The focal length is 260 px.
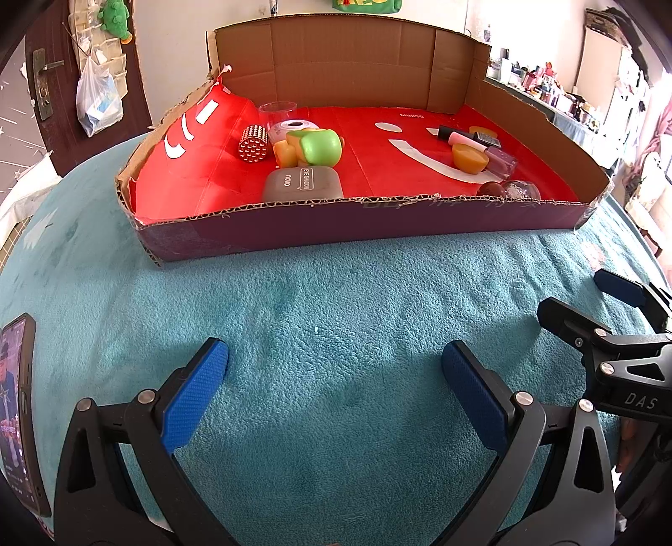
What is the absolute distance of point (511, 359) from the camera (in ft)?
0.342

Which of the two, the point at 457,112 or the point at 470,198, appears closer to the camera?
the point at 470,198

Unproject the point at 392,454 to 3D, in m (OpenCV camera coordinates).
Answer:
(0.023, 0.073, 0.081)

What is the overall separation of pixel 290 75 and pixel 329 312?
304mm

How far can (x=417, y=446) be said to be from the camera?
8.3 centimetres

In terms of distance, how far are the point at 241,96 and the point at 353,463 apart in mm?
375

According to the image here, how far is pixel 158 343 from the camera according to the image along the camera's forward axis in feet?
0.345

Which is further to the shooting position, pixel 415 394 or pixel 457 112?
pixel 457 112

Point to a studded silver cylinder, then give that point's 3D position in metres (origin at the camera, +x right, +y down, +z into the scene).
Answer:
(253,143), at (-0.066, -0.104, 0.190)

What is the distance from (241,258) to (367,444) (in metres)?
0.114

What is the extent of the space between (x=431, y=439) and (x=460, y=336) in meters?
0.052

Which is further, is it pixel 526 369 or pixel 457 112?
pixel 457 112

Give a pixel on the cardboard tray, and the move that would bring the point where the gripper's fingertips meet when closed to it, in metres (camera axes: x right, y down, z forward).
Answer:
(357, 229), offset (0.013, -0.055, 0.003)

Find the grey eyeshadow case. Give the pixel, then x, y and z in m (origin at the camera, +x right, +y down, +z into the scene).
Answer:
(301, 184), at (-0.019, -0.050, 0.147)

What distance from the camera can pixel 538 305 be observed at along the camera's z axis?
0.124 metres

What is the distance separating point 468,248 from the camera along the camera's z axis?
0.150m

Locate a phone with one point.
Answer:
[19, 416]

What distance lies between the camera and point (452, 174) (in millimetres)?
202

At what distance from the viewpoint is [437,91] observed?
0.289m

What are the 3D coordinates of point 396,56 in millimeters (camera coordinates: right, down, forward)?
(83, -279, 249)

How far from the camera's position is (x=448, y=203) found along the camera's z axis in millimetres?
116

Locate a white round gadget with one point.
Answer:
(294, 126)

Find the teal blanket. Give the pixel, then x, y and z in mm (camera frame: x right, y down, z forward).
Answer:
(336, 294), at (2, 13, 128)
